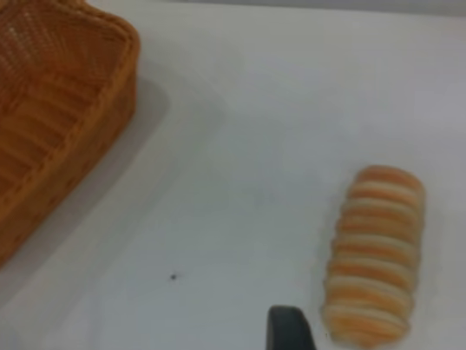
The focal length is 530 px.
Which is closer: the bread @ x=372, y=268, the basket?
The bread
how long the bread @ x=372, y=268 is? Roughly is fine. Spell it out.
Fourteen centimetres
